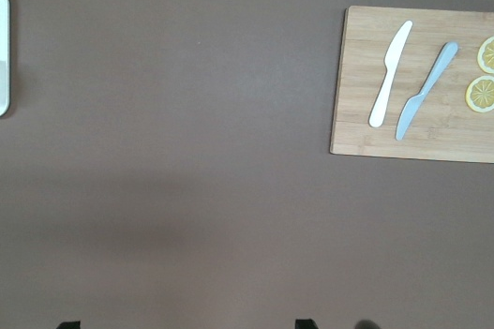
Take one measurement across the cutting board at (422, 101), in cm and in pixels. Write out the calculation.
True span ≈ 24.0 cm
Opposite edges: (419, 158), (427, 9)
Span in pixels = √((427 − 419)² + (158 − 9)²) = 149 px
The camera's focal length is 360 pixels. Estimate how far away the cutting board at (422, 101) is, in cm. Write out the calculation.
Distance from the camera = focal length × true span ÷ span in pixels = 360 × 24.0 ÷ 149 = 58.0 cm
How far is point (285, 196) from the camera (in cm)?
65.0
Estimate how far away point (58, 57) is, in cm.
61.6
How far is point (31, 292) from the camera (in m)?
0.695
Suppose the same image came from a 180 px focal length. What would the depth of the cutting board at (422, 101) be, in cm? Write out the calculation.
Distance from the camera = focal length × true span ÷ span in pixels = 180 × 24.0 ÷ 149 = 29.0 cm
